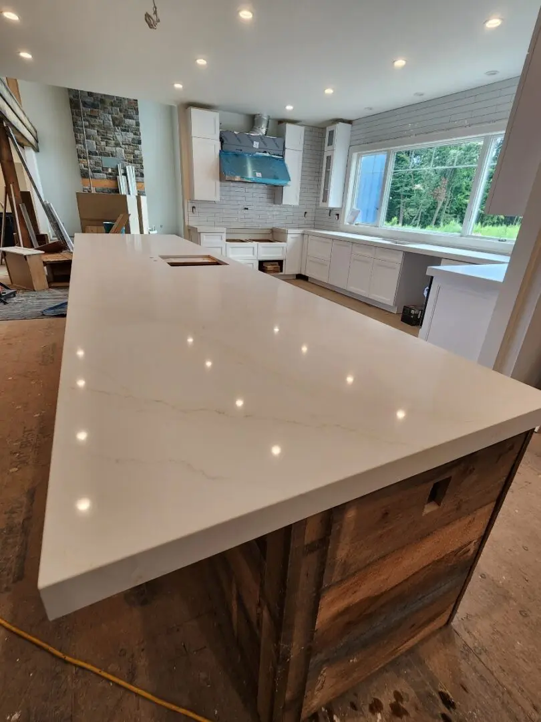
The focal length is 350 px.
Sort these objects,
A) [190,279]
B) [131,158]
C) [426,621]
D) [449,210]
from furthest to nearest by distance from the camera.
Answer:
[131,158] > [449,210] > [190,279] > [426,621]

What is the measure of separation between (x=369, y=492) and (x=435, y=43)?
4102mm

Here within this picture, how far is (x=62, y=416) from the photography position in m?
0.57

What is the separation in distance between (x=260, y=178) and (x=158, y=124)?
12.1ft

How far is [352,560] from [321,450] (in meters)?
0.35

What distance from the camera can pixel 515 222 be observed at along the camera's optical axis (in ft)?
12.7

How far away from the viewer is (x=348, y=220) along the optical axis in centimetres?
614

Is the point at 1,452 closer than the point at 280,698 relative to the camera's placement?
No

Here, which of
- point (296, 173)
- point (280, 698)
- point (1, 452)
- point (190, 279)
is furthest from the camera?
point (296, 173)

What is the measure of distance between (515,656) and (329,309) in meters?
1.30

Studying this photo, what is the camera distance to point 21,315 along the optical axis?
380 cm

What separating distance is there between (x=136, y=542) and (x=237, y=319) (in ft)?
2.58

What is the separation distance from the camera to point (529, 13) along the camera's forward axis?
8.34 ft

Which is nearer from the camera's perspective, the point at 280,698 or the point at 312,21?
the point at 280,698

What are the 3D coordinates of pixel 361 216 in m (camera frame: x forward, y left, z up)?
(5.97, -1.53, 2.44)

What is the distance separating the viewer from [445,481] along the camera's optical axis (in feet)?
2.52

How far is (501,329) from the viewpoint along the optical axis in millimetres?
2109

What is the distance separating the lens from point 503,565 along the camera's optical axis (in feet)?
4.79

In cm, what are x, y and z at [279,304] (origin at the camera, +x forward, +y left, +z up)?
(128, -3, 20)

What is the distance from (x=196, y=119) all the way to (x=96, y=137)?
3.33 meters

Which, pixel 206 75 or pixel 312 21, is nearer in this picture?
pixel 312 21

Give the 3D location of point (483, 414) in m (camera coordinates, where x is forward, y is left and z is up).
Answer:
(0.66, -0.40, -0.10)

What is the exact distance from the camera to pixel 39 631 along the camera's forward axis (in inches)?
45.2
